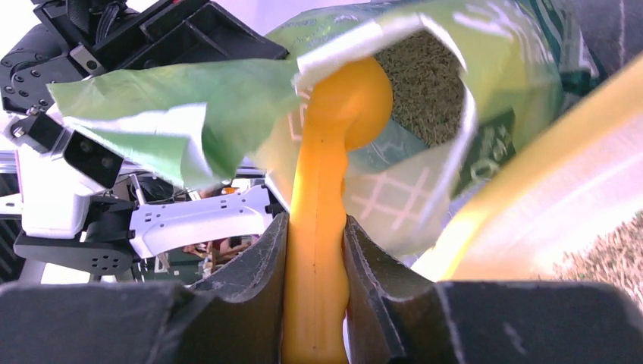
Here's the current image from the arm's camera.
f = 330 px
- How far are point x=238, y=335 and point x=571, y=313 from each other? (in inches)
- Straight line: 1.7 inches.
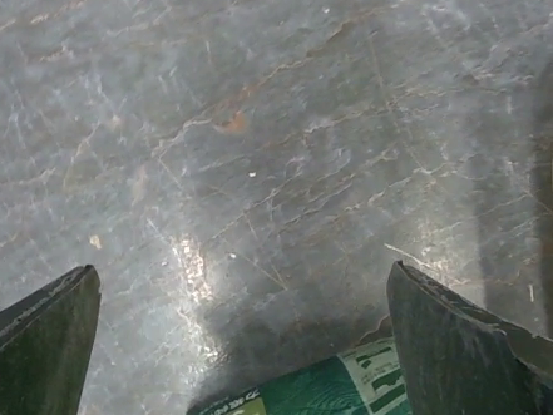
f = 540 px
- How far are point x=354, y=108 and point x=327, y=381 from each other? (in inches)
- Straight line: 7.1 inches.
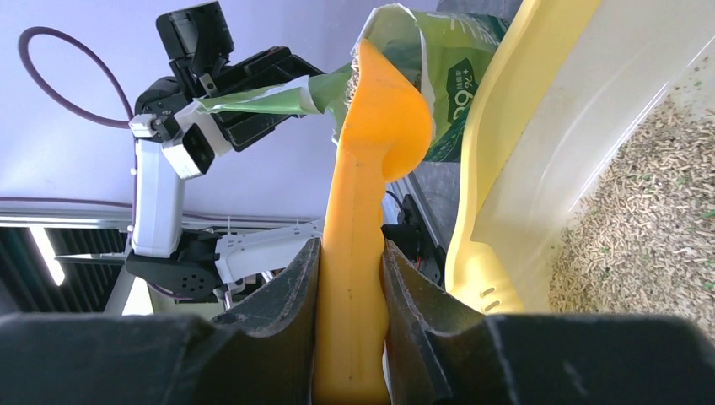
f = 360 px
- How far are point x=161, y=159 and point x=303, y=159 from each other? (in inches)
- Straight line: 17.4 inches.
